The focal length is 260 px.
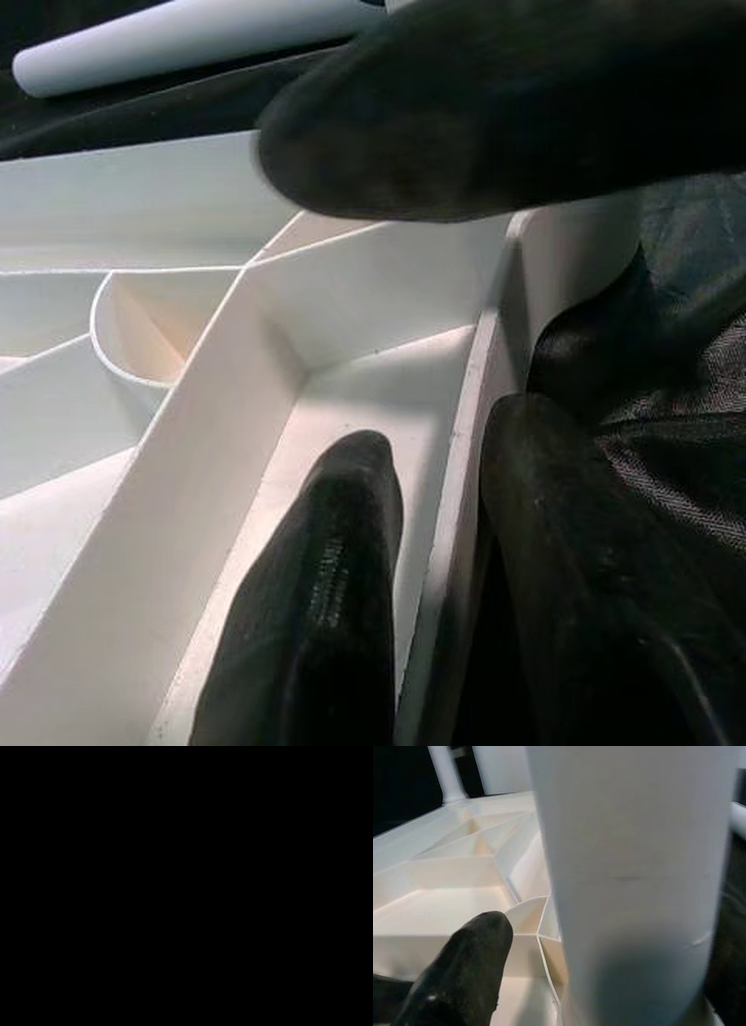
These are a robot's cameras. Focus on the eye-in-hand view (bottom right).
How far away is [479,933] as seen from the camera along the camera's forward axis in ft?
0.25

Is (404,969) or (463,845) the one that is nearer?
(404,969)

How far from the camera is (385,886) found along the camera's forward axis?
0.783ft

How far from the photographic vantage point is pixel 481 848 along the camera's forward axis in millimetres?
314

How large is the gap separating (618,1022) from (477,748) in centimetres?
56.9

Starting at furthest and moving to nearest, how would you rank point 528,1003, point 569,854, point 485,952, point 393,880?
point 393,880 → point 528,1003 → point 485,952 → point 569,854

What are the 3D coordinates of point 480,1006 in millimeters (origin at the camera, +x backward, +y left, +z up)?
(-65, 20, -30)

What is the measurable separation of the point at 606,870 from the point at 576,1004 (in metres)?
0.04

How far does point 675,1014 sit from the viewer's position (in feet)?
0.21

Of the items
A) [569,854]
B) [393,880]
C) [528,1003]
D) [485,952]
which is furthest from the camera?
[393,880]

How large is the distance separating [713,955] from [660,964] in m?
0.02

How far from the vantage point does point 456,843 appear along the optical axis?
0.32m

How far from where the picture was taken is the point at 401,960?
0.17 metres

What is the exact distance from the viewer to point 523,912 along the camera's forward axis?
0.18 metres

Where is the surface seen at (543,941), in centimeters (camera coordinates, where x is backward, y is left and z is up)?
(-14.8, 0.9, -3.2)

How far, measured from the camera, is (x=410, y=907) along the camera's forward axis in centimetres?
22.3

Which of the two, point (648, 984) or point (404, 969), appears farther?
point (404, 969)

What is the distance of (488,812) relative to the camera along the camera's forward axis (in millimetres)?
425

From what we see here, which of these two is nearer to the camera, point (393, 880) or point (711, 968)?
point (711, 968)

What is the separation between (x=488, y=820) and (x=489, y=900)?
0.690ft

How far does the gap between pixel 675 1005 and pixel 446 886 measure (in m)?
0.23

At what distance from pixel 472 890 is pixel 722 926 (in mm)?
218

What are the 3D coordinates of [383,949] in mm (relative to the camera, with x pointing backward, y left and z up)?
(-169, 115, -42)
